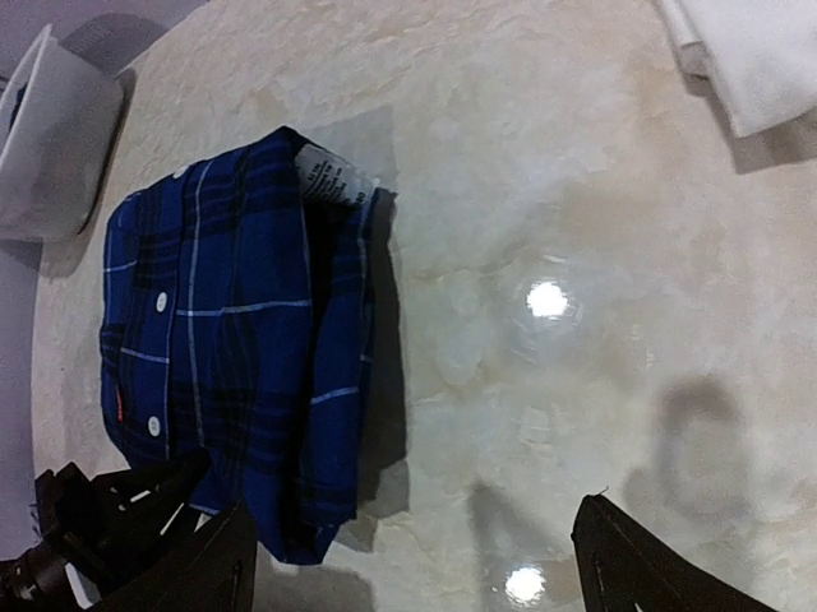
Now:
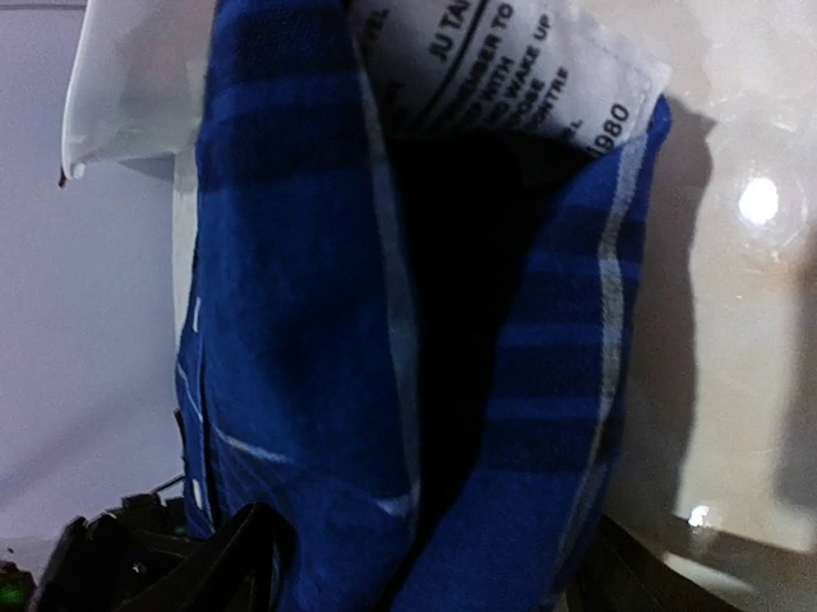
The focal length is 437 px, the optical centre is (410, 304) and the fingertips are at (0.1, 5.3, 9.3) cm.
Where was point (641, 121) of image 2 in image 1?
[369, 197]
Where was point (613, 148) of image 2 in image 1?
[360, 206]
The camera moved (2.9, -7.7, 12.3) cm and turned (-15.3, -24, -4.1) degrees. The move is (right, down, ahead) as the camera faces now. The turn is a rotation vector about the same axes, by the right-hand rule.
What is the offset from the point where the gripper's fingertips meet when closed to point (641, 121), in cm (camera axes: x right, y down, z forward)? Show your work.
Same point in image 1: (369, 197)
Lens distortion: too large to triangulate
Depth by eye ≈ 7.3 cm
Right of the camera ≈ 4.6 cm
Down from the camera ≈ -3.6 cm
From the fingertips = (right, down, depth) − fingertips = (4.6, -3.6, 7.3) − (0.1, 5.3, 9.3) = (4.5, -8.9, -2.0) cm
If I closed now, would that point be between the fingertips? no
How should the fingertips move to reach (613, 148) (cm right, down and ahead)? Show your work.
Same point in image 1: (360, 206)
Lens distortion: too large to triangulate
Depth by eye ≈ 7.4 cm
Right of the camera ≈ 3.9 cm
Down from the camera ≈ -3.0 cm
From the fingertips = (right, down, depth) − fingertips = (3.9, -3.0, 7.4) − (0.1, 5.3, 9.3) = (3.8, -8.3, -1.9) cm
If I closed now, would that point be between the fingertips? no
